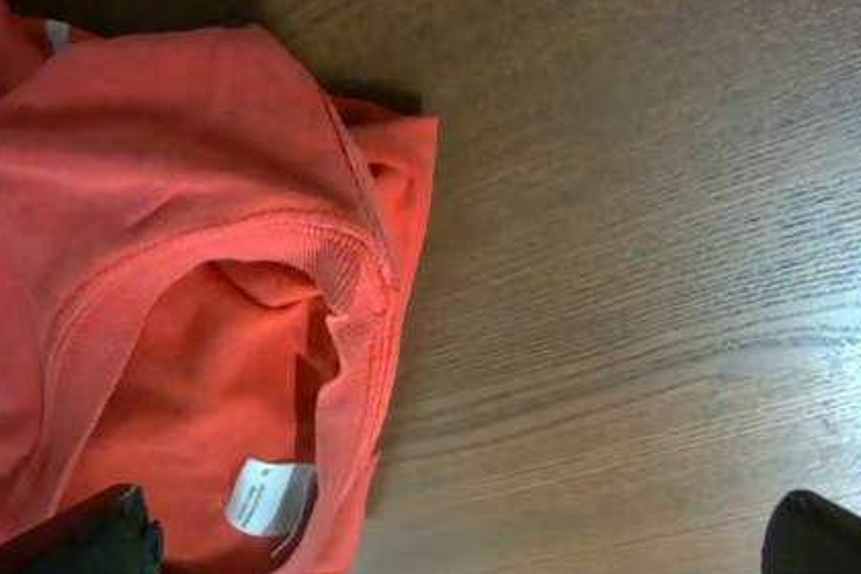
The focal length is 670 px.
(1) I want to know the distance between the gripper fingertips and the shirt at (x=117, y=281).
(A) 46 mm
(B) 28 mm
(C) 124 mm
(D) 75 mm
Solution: (C) 124 mm
